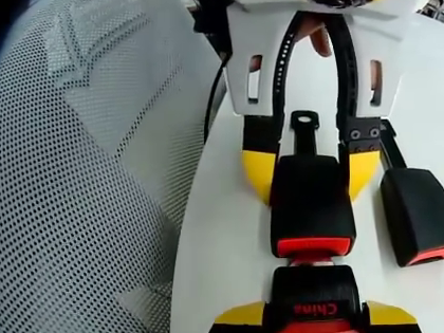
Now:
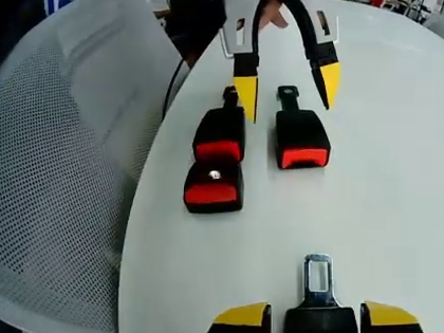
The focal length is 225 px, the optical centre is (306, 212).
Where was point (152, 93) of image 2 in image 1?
[183, 109]
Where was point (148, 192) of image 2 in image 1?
[196, 294]
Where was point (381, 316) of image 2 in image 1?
on the gripper
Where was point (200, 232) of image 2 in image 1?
out of view
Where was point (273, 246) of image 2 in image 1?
out of view
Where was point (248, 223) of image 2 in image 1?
out of view
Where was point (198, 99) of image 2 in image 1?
hidden
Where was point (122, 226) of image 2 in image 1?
[159, 332]
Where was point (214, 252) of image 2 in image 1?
out of view
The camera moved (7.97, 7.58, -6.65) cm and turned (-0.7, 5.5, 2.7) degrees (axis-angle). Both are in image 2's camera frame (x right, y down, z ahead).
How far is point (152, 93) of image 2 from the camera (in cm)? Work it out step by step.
Same point in image 1: (183, 109)
Lens distortion: too large to triangulate
Depth ≈ 24.6 cm
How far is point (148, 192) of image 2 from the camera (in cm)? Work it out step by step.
Same point in image 1: (196, 294)
Lens distortion: too large to triangulate
Depth ≈ 18.8 cm
